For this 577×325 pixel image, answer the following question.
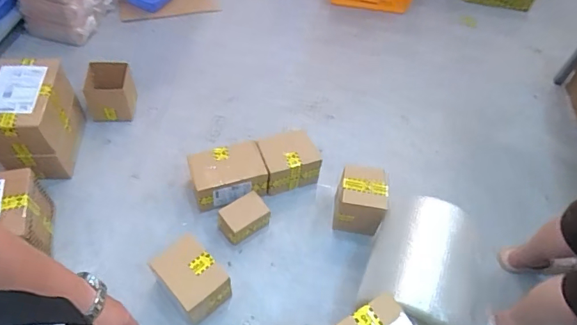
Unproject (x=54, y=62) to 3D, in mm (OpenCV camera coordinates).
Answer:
(-789, -338, 1463)

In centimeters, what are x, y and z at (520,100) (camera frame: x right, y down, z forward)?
(105.6, -28.4, 197.3)

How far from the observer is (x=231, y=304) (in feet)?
4.48

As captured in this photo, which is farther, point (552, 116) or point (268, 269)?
point (552, 116)

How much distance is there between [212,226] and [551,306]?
103.4cm

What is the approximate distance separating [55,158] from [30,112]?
0.635 ft

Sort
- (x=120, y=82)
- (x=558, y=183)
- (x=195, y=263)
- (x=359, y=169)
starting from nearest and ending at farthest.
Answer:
(x=195, y=263), (x=359, y=169), (x=120, y=82), (x=558, y=183)

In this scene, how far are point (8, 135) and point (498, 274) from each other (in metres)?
1.62

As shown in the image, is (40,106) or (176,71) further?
(176,71)

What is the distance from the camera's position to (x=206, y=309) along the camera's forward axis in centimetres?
128.0

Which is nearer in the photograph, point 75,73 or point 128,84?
point 128,84

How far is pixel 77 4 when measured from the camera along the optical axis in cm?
183.0

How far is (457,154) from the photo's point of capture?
1.78 meters

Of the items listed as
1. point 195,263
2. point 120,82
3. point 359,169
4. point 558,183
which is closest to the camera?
point 195,263

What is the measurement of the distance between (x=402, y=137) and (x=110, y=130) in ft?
3.86

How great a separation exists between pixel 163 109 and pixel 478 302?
53.99 inches

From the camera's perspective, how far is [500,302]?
1382mm

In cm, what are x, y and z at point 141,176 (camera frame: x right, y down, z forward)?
(-54.5, 5.1, 160.3)

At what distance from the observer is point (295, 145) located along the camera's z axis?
154.0 cm

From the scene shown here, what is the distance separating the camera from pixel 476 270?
4.534 feet

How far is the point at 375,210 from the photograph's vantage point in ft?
4.61

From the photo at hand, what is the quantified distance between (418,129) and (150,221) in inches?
45.63

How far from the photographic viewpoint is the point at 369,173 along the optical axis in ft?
4.68
